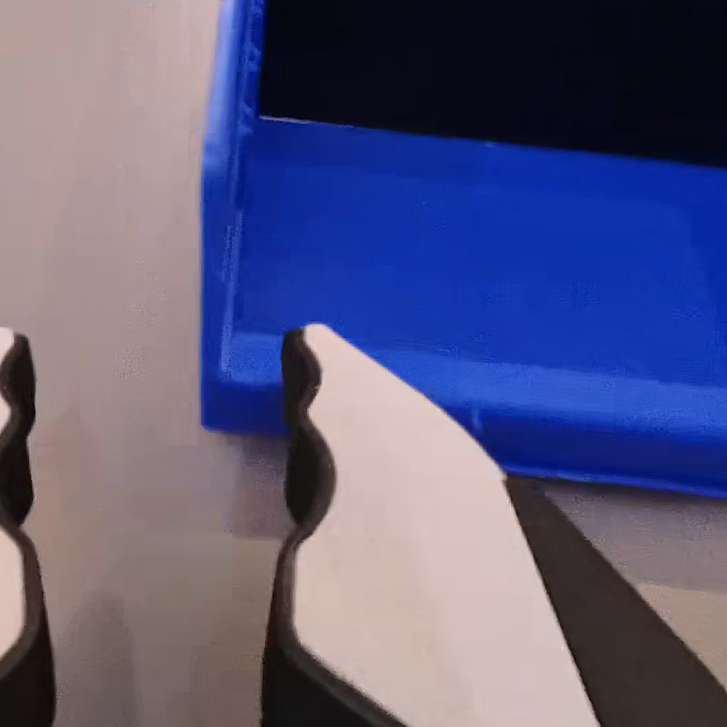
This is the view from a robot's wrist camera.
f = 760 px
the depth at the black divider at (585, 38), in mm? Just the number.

276

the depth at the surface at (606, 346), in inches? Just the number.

10.6

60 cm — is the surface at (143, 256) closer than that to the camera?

yep

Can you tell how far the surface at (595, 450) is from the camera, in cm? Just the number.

20.1

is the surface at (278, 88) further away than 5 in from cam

yep

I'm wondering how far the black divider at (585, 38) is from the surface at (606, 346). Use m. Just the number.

0.100

